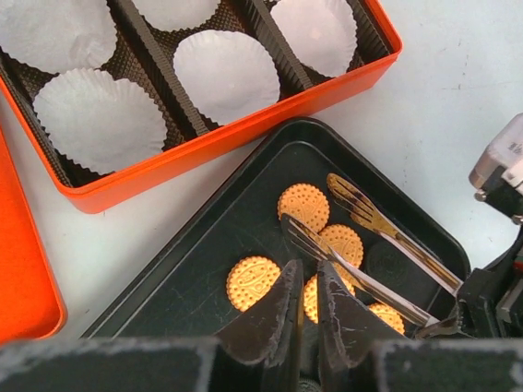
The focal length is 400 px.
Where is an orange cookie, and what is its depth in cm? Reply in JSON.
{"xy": [253, 276], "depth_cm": 33.3}
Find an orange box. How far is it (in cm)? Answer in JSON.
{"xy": [109, 189], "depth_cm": 28.0}
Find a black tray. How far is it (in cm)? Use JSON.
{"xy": [172, 303], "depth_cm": 31.8}
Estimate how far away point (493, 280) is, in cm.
19.8
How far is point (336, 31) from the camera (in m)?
0.414
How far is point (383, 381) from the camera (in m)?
0.033
